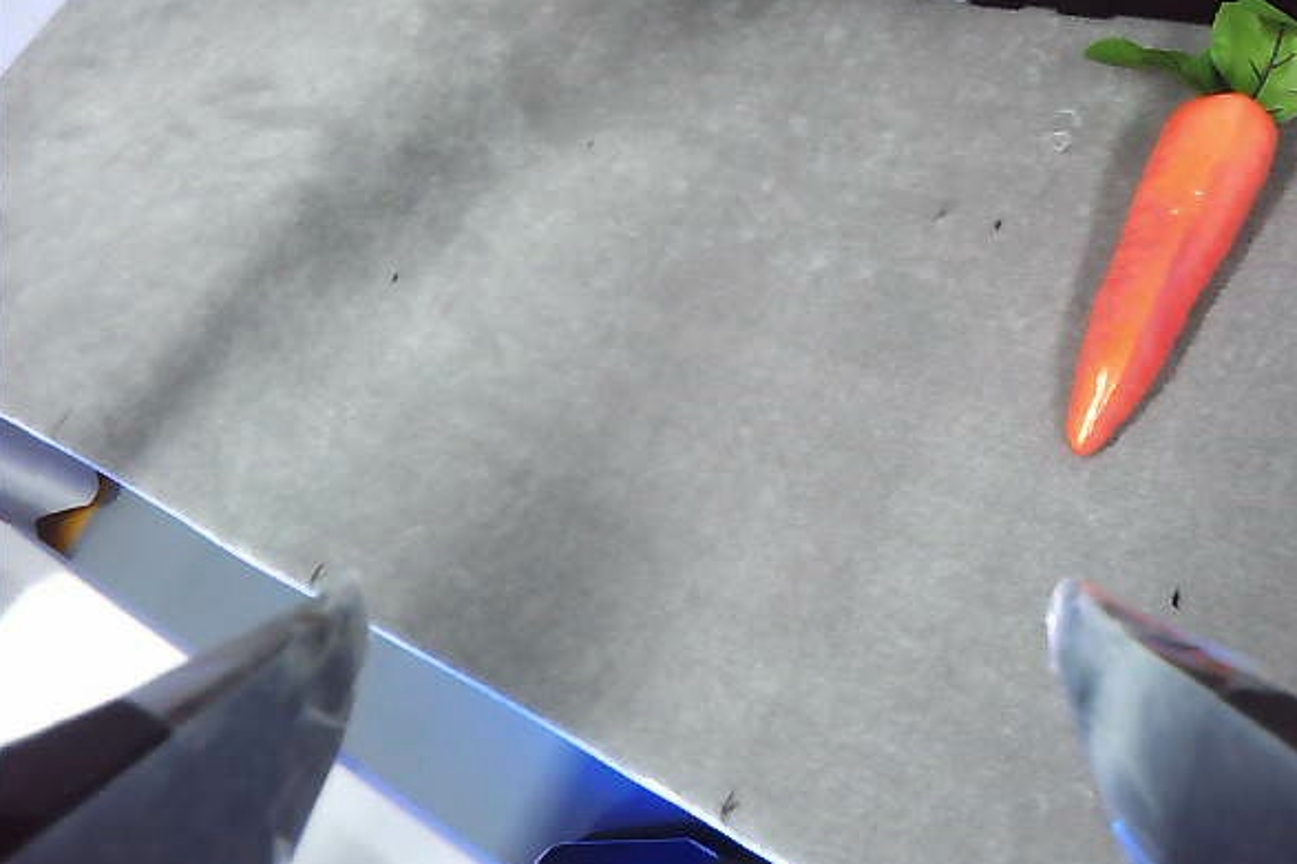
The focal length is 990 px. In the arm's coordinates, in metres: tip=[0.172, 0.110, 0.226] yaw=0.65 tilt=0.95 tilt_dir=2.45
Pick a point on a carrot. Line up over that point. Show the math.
Carrot: pixel (1165, 268)
Going straight down, the gripper lands at: (916, 846)
Gap right in the picture ≈ 0.106 m
Gap up in the picture ≈ 0.174 m
Picture right, in the arm's axes = (cos(yaw), sin(yaw)) = (cos(0.65), sin(0.65)) = (0.796, 0.605)
Picture up, in the arm's axes = (-sin(yaw), cos(yaw)) = (-0.605, 0.796)
Move = gap right * picture right + gap up * picture up = 0.106 * (0.796, 0.605) + 0.174 * (-0.605, 0.796) = (-0.021, 0.203) m
New position = tip + move = (0.172, 0.110) + (-0.021, 0.203) = (0.151, 0.313) m
Distance to move = sqrt((-0.021)^2 + 0.203^2) = 0.204 m
Lined up to begin with (within 0.02 m)? 0.204 >= 0.02, so no
